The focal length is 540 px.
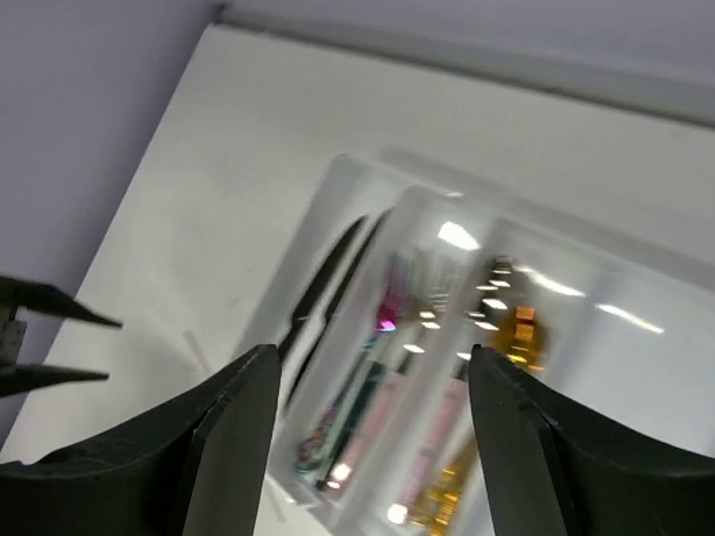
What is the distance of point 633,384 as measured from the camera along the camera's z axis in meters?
0.34

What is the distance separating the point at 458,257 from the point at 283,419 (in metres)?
0.21

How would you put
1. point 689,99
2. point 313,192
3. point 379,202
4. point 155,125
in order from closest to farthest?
1. point 689,99
2. point 379,202
3. point 313,192
4. point 155,125

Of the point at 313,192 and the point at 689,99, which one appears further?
the point at 313,192

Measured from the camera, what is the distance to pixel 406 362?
0.42 metres

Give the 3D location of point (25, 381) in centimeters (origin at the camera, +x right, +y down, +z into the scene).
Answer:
(-27.8, 9.5, 44.9)

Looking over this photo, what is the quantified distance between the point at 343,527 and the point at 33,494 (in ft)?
1.36

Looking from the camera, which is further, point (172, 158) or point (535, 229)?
point (172, 158)

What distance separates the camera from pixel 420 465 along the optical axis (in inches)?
15.54

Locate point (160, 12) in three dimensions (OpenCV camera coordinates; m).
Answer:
(-0.271, -0.350, 0.746)

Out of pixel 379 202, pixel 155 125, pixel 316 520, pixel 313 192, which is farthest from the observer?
pixel 155 125

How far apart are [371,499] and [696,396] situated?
0.24 meters

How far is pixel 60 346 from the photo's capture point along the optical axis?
70.7 cm

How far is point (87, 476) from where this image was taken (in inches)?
2.20

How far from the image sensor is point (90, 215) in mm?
773

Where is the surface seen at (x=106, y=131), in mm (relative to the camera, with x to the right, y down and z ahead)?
(-346, -189, 750)

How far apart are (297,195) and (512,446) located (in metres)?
0.47

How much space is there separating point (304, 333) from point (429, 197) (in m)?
0.17

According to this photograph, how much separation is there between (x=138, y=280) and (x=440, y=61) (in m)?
0.43

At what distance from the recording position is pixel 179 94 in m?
0.71

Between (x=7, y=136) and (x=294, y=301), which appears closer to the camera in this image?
(x=294, y=301)

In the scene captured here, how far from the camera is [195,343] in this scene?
0.57 meters

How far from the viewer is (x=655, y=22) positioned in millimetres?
315
